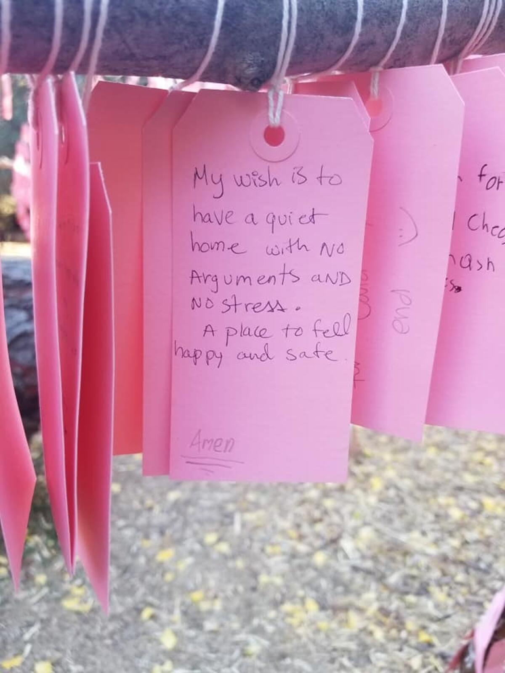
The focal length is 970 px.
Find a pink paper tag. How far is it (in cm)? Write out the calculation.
Location: (69, 268)
Edge pixels: (69, 72), (73, 560)
Size in the image = √((73 − 69)² + (560 − 72)²) = 488 px
Physical size ≈ 11.8 cm
Depth = focal length × physical size ÷ size in the image = 970 × 11.8 ÷ 488 = 23.5 cm
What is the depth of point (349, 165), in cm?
26.2
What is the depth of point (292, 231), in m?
0.266
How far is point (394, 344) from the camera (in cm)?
28.7
